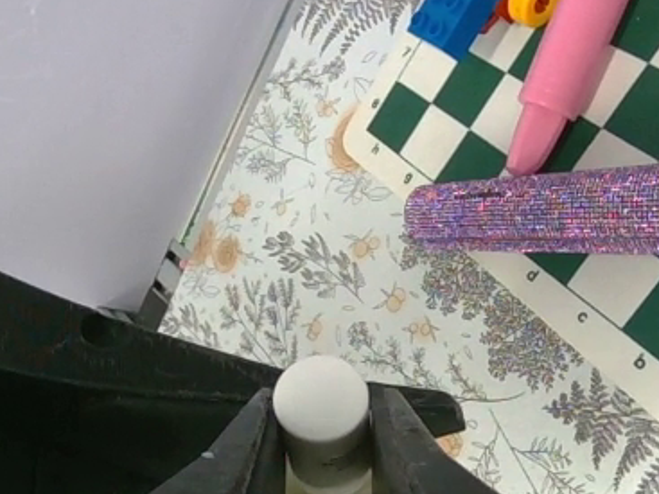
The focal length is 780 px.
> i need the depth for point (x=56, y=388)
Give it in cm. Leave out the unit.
14.0
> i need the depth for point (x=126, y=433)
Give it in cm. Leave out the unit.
15.5
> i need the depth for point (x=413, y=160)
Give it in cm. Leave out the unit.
48.2
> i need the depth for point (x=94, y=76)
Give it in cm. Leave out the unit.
62.8
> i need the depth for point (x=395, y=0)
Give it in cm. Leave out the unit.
53.0
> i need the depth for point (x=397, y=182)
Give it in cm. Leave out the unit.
48.7
